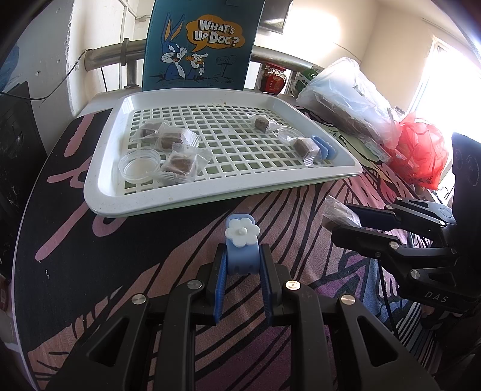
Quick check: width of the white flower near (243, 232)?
The white flower near (243, 232) has a width of 2.2 cm.
